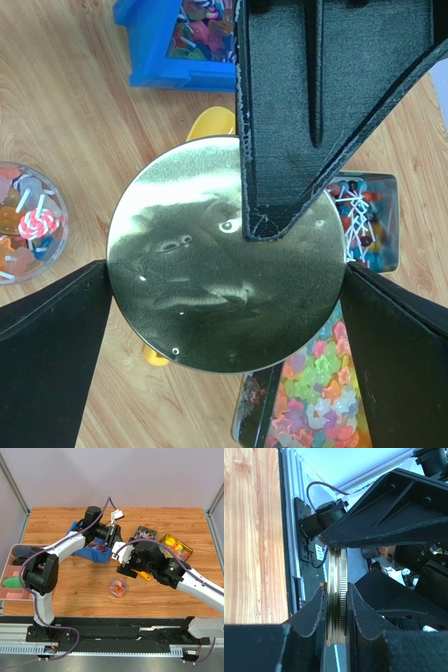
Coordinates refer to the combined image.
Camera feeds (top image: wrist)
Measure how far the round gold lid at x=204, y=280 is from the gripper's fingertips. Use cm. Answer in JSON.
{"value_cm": 1.6}
